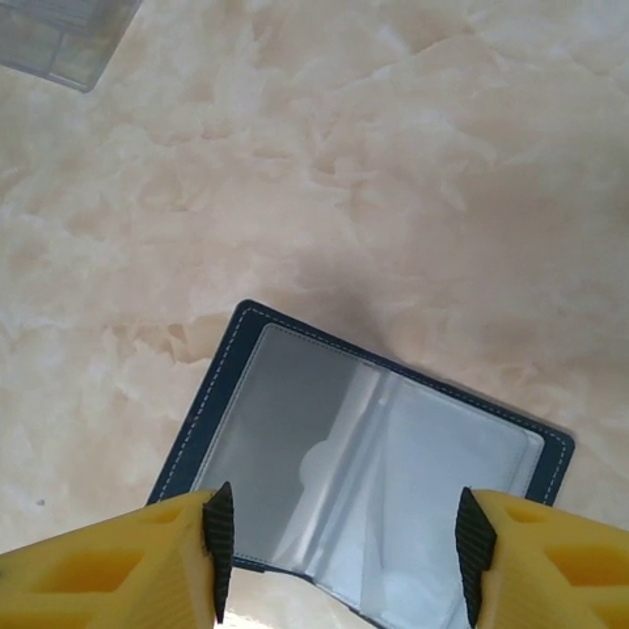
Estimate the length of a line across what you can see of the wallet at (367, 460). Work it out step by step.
Physical size ≈ 10.2 cm
Opposite edges: (315, 585), (408, 367)
Size in the image = √((408 − 315)² + (585 − 367)²) = 237 px
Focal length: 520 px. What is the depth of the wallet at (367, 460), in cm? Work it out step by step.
Distance from the camera = focal length × physical size / size in the image = 520 × 10.2 / 237 = 22.4 cm
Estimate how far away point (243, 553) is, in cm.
21.5
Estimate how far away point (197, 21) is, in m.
0.311
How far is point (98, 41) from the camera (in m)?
0.334
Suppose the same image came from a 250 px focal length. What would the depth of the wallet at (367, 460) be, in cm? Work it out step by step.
Distance from the camera = focal length × physical size / size in the image = 250 × 10.2 / 237 = 10.8 cm
